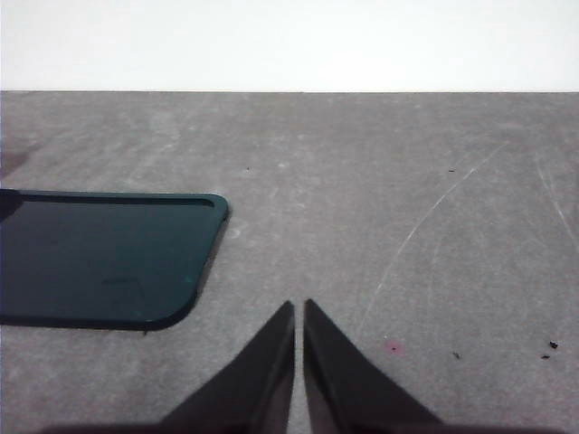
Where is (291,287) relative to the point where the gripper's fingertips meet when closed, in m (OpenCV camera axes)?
(-0.005, 0.023, 0.176)

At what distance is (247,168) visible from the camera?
18.11 inches

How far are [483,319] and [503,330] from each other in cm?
1.3

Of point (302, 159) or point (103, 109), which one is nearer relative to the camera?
point (302, 159)

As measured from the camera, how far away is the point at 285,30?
63.7 centimetres

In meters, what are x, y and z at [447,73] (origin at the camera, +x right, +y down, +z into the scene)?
(0.241, -0.228, 0.657)

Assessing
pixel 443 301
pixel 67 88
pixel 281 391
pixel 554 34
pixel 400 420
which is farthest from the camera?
pixel 67 88

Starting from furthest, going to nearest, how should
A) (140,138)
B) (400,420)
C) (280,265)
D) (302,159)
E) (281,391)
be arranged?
1. (140,138)
2. (302,159)
3. (280,265)
4. (281,391)
5. (400,420)

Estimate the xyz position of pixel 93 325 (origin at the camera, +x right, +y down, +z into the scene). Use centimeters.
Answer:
(-13.3, 7.2, 26.9)

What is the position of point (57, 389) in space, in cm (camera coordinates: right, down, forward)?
(-13.6, 9.9, 23.2)

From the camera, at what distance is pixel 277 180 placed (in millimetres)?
436

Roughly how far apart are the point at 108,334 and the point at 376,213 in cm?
24.0

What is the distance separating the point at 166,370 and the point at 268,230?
15.1 cm

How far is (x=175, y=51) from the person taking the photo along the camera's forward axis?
2.182 feet

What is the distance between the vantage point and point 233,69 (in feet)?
2.213

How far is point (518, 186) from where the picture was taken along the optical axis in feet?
1.373

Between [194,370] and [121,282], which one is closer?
[194,370]

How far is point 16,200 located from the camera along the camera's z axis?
403 millimetres

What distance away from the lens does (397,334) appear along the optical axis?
26.2 centimetres

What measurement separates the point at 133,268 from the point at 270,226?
0.385 feet

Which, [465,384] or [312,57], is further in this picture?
[312,57]

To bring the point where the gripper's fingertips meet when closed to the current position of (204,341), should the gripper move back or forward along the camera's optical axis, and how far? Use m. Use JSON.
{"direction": "forward", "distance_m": 0.136}

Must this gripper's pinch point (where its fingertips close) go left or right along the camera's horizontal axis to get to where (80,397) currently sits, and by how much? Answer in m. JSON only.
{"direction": "left", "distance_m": 0.122}

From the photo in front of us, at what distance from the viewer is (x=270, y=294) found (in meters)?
0.293

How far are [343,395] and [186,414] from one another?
27 millimetres

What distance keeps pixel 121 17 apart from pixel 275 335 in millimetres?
696

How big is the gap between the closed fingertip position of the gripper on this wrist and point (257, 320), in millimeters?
157
